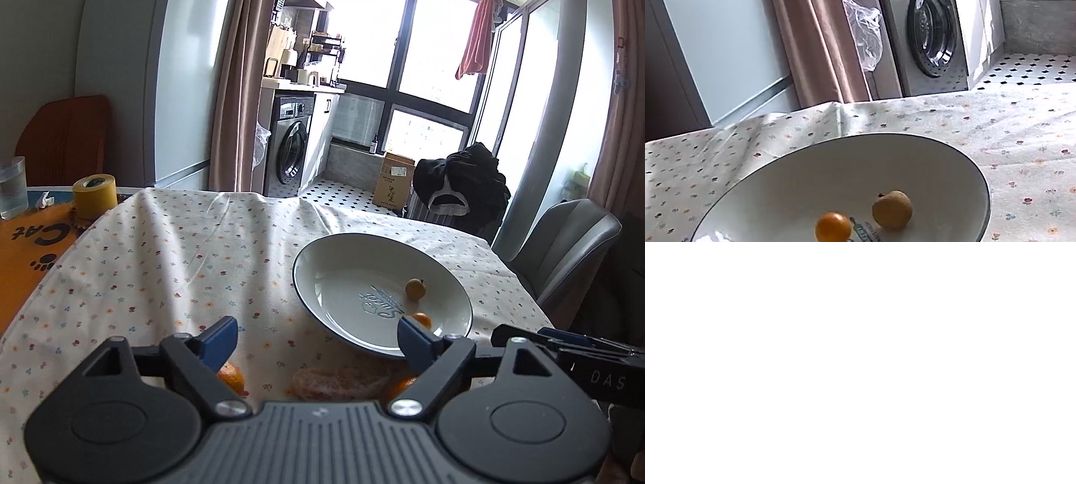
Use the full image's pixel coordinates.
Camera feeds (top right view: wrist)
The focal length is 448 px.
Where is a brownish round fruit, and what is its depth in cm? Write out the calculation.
Pixel: (891, 210)
Edge pixels: (878, 225), (907, 196)
Span in the image = sqrt((907 - 878)^2 + (225 - 196)^2) = 41 px
Real span: about 2.8 cm
Distance = focal length * real span / span in the image = 448 * 2.8 / 41 = 30.6 cm
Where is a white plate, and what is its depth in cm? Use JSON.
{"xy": [945, 178], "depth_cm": 31.4}
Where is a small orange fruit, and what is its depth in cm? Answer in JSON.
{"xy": [832, 230], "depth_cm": 30.4}
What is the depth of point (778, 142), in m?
0.486
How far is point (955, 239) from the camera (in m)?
0.264
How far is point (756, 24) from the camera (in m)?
1.164
